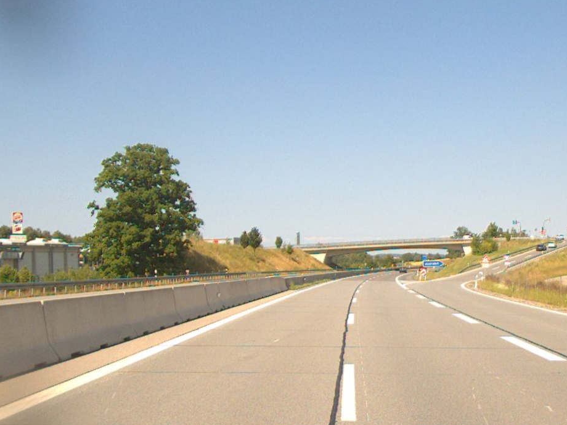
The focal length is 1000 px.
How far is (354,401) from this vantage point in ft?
37.3

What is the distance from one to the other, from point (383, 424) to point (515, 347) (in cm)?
1014

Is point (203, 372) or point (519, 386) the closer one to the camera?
point (519, 386)

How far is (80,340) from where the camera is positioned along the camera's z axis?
18.6 metres

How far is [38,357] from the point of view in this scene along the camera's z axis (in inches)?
632

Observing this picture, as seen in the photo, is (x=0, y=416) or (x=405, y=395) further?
(x=405, y=395)

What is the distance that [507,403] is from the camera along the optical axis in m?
11.2

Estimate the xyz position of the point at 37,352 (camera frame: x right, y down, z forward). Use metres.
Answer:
(-3.86, 2.12, 16.12)

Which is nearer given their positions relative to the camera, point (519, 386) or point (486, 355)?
point (519, 386)

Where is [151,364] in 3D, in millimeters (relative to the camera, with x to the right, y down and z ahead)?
(-2086, 2301, 15957)

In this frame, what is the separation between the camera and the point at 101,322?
67.3 ft

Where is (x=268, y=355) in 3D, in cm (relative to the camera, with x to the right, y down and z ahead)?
(-26, 237, 1722)

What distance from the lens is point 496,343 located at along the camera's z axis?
19981 mm

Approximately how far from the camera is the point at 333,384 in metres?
13.0

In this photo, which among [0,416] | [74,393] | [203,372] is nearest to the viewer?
[0,416]

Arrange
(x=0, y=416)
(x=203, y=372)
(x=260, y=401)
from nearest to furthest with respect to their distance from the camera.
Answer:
(x=0, y=416)
(x=260, y=401)
(x=203, y=372)

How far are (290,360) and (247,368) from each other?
1.46 metres

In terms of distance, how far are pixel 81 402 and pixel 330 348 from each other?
804 cm

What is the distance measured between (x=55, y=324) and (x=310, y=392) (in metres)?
6.75

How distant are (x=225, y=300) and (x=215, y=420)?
29.3 m

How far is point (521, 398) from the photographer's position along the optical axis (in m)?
11.5

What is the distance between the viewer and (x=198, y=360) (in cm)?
1645

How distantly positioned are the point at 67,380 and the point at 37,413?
3.02m
